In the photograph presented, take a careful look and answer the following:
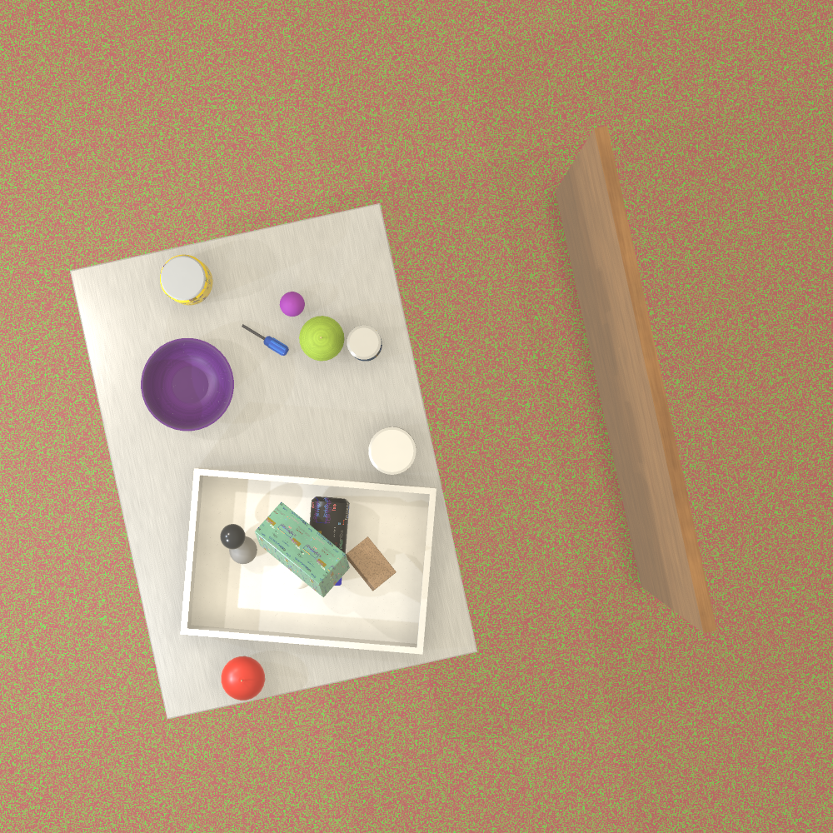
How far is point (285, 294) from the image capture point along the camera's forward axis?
14.371 feet

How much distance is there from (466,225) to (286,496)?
36.89 inches

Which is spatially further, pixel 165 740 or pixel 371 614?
pixel 165 740

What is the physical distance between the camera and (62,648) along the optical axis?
5.150 m

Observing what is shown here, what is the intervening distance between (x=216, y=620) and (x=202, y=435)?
0.966 feet

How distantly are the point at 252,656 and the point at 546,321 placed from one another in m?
1.056

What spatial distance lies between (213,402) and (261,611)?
13.36 inches

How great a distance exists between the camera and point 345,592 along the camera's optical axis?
4.405 meters

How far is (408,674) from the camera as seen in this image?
5.150 m

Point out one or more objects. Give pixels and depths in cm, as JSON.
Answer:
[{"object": "can", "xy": [391, 451], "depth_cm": 429.8}, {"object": "ball", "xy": [244, 551], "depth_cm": 436.1}]

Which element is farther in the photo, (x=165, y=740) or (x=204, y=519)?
(x=165, y=740)

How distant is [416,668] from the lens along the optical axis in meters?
5.150

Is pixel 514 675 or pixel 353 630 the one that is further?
pixel 514 675

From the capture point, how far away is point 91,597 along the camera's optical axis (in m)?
5.150

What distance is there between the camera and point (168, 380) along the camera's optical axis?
14.444 ft

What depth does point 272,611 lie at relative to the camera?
440.5cm

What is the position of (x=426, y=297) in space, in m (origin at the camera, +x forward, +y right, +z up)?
(5.150, 0.018, 0.220)

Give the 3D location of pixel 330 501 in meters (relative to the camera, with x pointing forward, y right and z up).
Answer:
(4.346, -0.135, -0.132)
